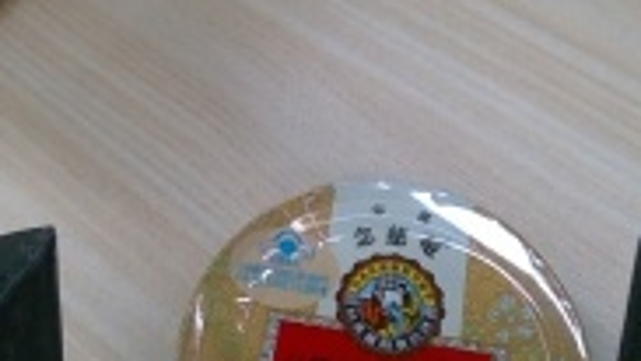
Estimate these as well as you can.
1. Compare pixel (425, 117) with pixel (285, 296): which one is closer to the camera? Use a full sentence.
From the camera's viewpoint, the closer of pixel (425, 117) and pixel (285, 296) is pixel (285, 296).
2. How much more distant from the viewpoint is pixel (516, 169) than pixel (467, 334)? Use a full sentence.
Pixel (516, 169) is more remote from the camera than pixel (467, 334) by 1.6 in.
3. Report the point-to-point distance between pixel (625, 254) and pixel (516, 169). Use a full sentence.
From pixel (625, 254) to pixel (516, 169) it is 1.1 in.
